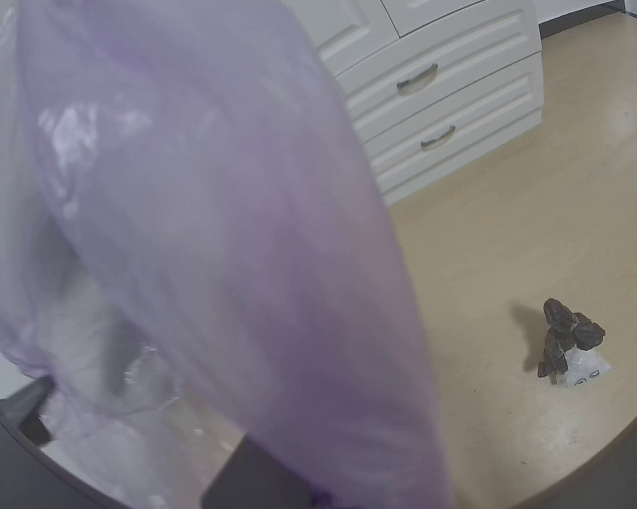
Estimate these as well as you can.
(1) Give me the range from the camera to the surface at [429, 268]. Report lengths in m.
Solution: 0.591 metres, roughly.
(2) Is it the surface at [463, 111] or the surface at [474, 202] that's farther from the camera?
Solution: The farther one is the surface at [474, 202].
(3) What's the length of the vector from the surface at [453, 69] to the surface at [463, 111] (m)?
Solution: Straight line: 0.125 metres.
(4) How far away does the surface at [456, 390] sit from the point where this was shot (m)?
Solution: 0.425 metres.
